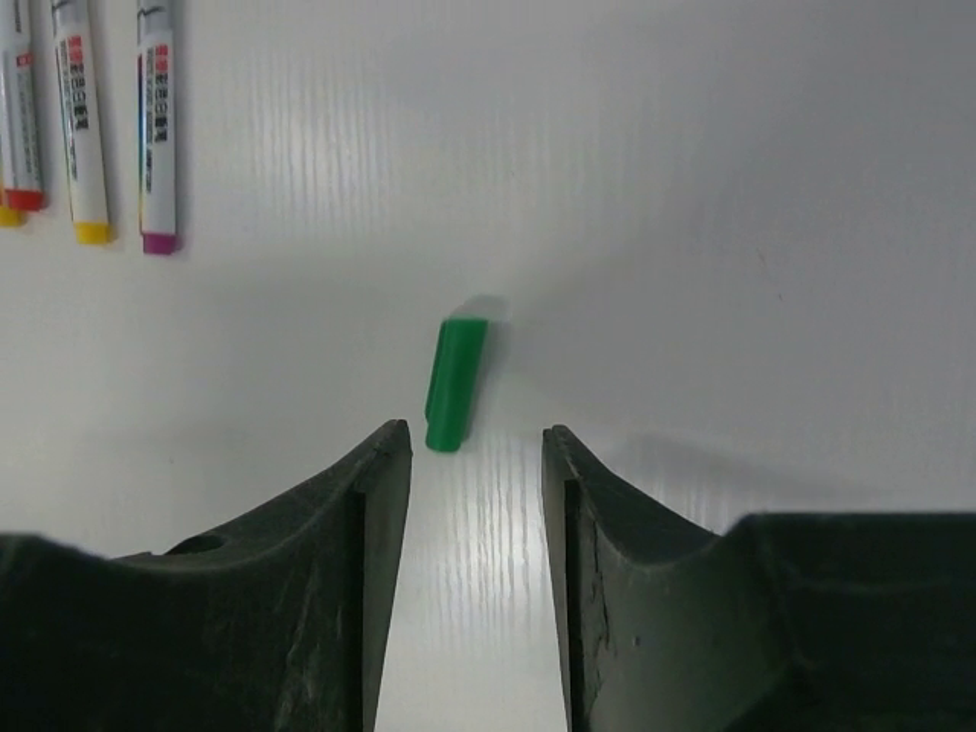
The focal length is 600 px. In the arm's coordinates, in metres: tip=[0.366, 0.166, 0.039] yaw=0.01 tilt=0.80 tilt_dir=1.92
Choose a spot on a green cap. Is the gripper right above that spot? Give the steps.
Green cap: at (462, 336)
Spot straight below the gripper: (520, 406)
Offset right in the picture ≈ -0.014 m
Offset up in the picture ≈ 0.020 m
Picture right, in the arm's axes = (cos(yaw), sin(yaw)) = (cos(0.01), sin(0.01)) = (1.000, 0.010)
Picture up, in the arm's axes = (-sin(yaw), cos(yaw)) = (-0.010, 1.000)
Move = offset right · picture right + offset up · picture up = -0.014 · (1.000, 0.010) + 0.020 · (-0.010, 1.000) = (-0.014, 0.020) m
Target = tip + move = (0.366, 0.166) + (-0.014, 0.020) = (0.352, 0.186) m
Length of the move = √((-0.014)² + 0.020²) = 0.024 m
Lined up (within 0.02 m)? 0.024 ≥ 0.02, so no
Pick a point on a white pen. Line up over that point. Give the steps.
White pen: at (72, 34)
Spot straight below the gripper: (520, 406)
Offset right in the picture ≈ -0.151 m
Offset up in the picture ≈ 0.116 m
Picture right, in the arm's axes = (cos(yaw), sin(yaw)) = (cos(0.01), sin(0.01)) = (1.000, 0.010)
Picture up, in the arm's axes = (-sin(yaw), cos(yaw)) = (-0.010, 1.000)
Move = offset right · picture right + offset up · picture up = -0.151 · (1.000, 0.010) + 0.116 · (-0.010, 1.000) = (-0.152, 0.114) m
Target = tip + move = (0.366, 0.166) + (-0.152, 0.114) = (0.214, 0.280) m
Length of the move = √((-0.152)² + 0.114²) = 0.190 m
Lined up before moving (within 0.02 m)? 0.190 ≥ 0.02, so no
